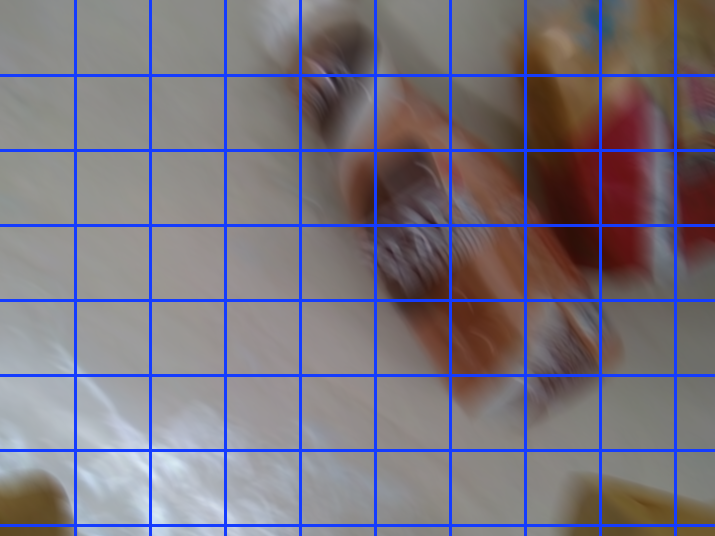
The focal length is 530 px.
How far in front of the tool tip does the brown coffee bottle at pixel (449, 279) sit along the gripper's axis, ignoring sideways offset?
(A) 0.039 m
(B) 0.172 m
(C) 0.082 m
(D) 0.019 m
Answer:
C
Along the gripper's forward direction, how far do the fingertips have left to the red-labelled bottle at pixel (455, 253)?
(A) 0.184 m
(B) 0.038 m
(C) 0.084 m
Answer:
C
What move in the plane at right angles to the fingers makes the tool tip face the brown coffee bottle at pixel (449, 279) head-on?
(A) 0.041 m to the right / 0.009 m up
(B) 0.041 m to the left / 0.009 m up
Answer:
A
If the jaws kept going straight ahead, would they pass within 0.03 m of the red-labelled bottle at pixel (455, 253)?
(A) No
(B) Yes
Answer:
A
